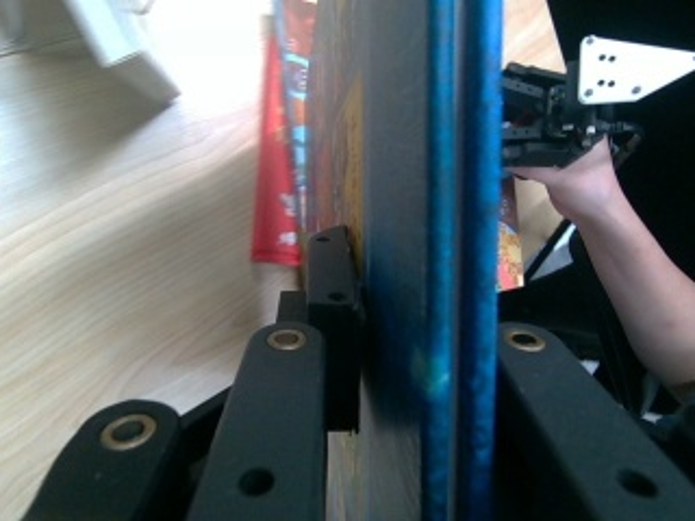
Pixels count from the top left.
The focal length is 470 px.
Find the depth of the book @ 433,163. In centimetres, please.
5.7 centimetres.

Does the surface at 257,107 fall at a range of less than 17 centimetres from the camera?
No.

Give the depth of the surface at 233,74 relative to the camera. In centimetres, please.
Looks like 34.1 centimetres.

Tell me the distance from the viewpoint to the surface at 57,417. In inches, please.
About 10.5 inches from the camera.

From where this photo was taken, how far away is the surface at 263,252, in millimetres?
Around 344 millimetres.

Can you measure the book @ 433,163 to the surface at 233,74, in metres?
That's roughly 0.324 metres.

